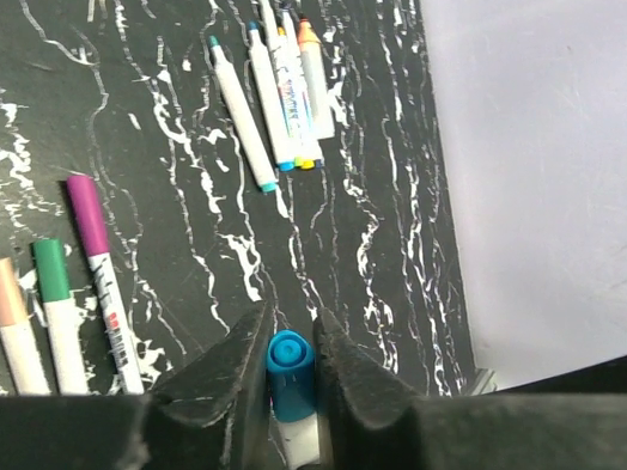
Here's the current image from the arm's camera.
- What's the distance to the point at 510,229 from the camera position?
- 0.653 m.
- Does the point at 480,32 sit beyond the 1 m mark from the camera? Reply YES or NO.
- NO.
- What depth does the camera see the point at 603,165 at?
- 0.575 m.
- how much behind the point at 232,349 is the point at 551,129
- 0.496 m.
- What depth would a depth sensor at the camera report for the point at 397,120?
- 0.540 m.
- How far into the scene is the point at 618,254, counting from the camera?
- 0.589 m.
